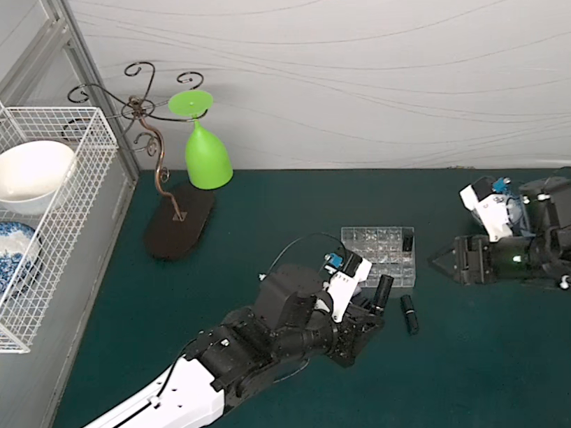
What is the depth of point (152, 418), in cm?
48.6
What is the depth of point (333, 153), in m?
1.222
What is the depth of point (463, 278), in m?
0.691
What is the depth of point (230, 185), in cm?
97.6
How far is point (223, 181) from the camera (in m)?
0.966
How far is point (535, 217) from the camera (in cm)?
62.0
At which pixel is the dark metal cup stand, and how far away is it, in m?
(175, 231), 1.101 m
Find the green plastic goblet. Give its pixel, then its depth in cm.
(209, 167), 94.4 cm
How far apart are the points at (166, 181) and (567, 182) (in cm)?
76.9
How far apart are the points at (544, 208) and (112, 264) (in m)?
0.878
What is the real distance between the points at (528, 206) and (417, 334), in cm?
42.3
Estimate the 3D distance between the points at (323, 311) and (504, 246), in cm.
25.9
